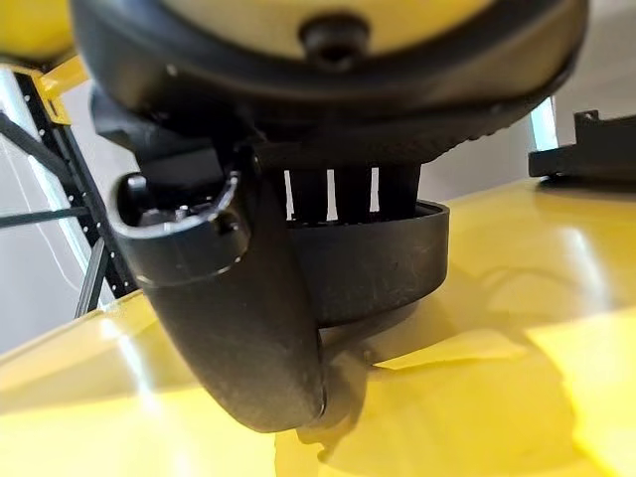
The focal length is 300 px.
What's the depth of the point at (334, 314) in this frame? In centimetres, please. Around 9.0 centimetres
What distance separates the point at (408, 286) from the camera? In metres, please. Around 0.095 metres
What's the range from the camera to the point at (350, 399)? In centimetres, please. Around 10.4 centimetres
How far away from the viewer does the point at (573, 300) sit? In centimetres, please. Around 11.9 centimetres
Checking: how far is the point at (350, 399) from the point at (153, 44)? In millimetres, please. Around 108 millimetres
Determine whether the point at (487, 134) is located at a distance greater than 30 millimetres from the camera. Yep
